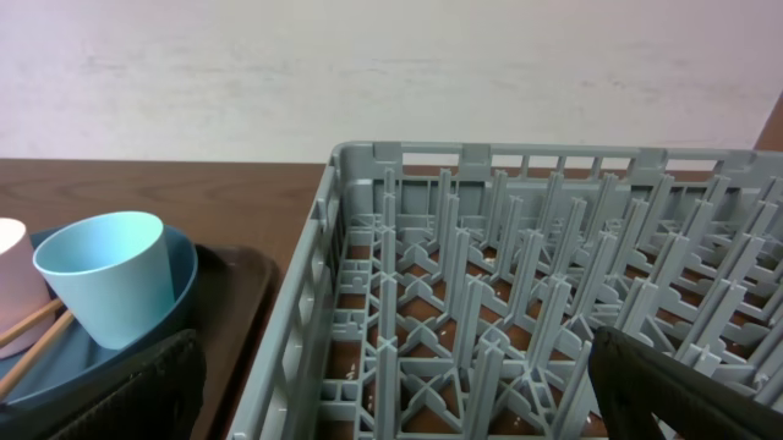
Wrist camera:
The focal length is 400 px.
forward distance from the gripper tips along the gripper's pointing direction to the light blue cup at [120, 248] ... 191 millimeters
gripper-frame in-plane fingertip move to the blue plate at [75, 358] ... left by 229 millimeters, then down by 141 millimeters
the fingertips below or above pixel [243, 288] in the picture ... below
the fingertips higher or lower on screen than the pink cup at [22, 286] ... lower
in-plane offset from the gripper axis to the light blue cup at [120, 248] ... left by 206 millimeters, then down by 75 millimeters
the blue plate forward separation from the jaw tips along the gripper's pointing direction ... 145 millimeters
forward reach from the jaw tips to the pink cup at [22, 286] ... 156 millimeters
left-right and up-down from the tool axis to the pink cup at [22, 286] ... left by 256 millimeters, then down by 86 millimeters
